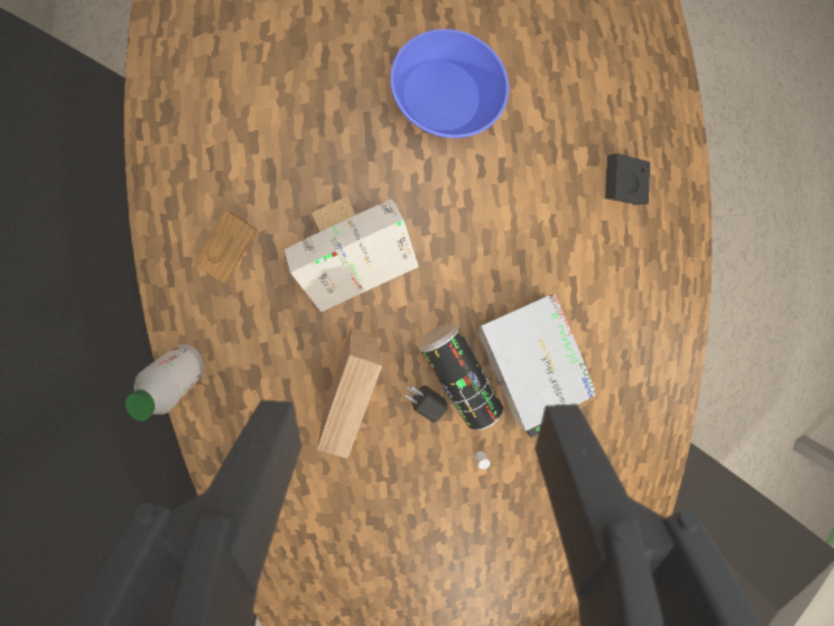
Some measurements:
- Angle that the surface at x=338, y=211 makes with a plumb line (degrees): 90 deg
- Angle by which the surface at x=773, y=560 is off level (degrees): 90 deg
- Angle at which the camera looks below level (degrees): 75 deg
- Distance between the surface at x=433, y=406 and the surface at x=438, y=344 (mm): 84 mm
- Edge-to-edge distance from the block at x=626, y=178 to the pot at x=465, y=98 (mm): 175 mm
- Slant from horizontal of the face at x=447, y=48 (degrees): 70 deg
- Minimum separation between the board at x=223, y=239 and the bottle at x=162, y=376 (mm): 97 mm
